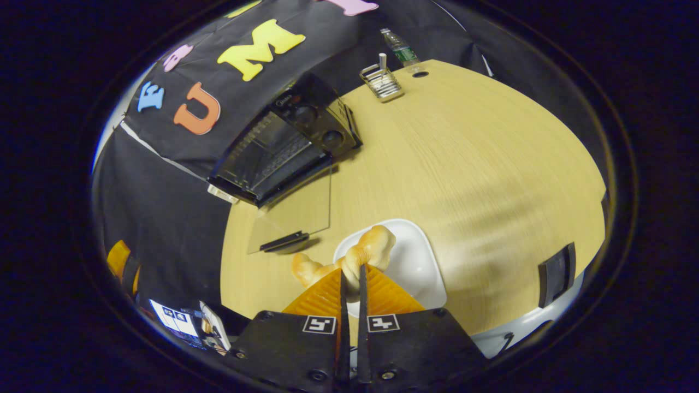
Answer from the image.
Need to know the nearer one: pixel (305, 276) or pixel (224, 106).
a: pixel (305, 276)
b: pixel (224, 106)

a

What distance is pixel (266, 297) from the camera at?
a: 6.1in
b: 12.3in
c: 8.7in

b

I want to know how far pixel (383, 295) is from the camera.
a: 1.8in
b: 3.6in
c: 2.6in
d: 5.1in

b

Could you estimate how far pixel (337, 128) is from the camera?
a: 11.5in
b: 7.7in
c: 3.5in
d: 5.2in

a

